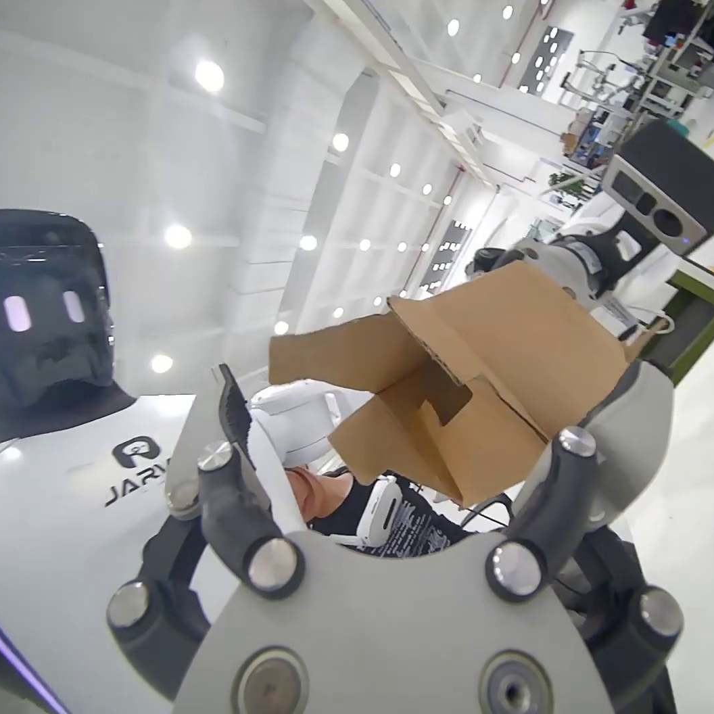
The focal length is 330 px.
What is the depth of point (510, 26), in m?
5.55
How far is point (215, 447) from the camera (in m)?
0.08
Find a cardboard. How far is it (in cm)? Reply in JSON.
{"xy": [474, 372], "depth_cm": 12.3}
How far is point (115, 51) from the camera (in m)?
2.79
